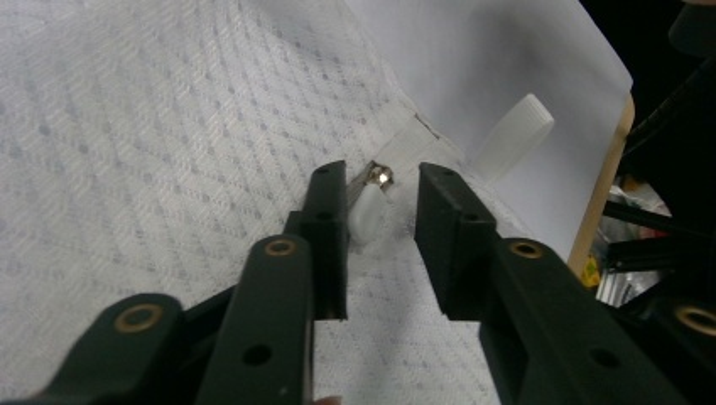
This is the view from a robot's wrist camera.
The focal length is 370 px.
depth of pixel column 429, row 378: 11.5 centimetres
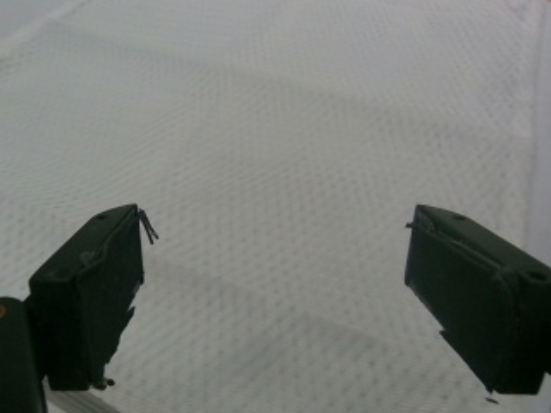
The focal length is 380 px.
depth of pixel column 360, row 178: 23.1 centimetres
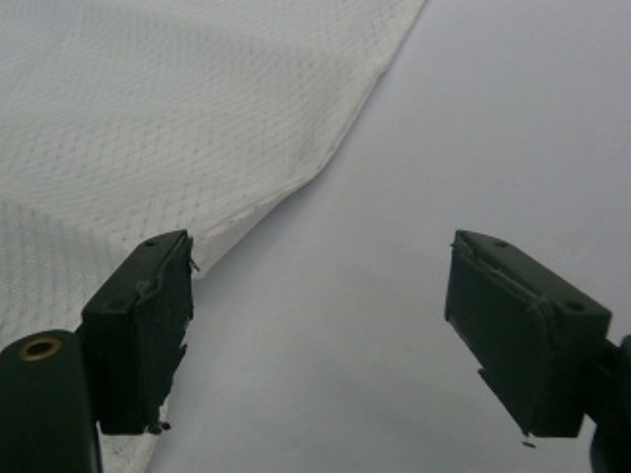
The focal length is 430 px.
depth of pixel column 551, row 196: 19.4 centimetres
